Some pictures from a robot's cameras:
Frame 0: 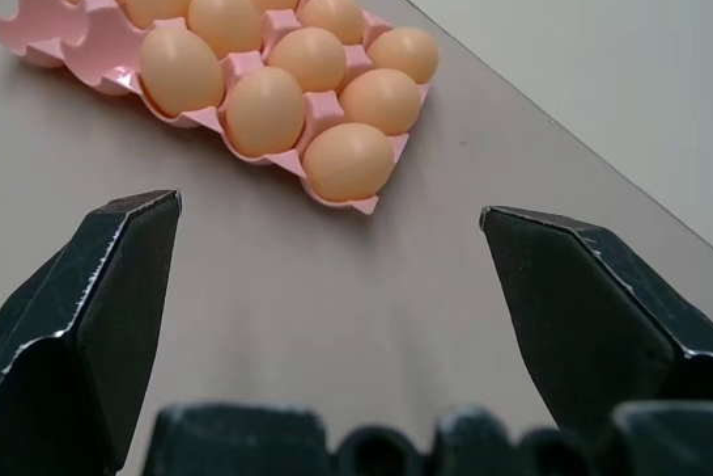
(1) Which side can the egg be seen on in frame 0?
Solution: Left
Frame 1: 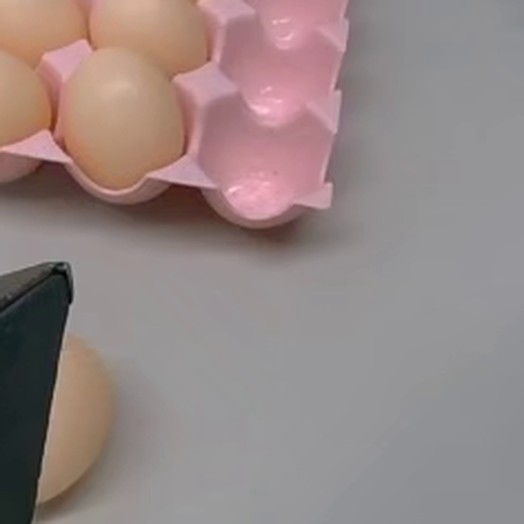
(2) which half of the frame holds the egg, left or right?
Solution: Left
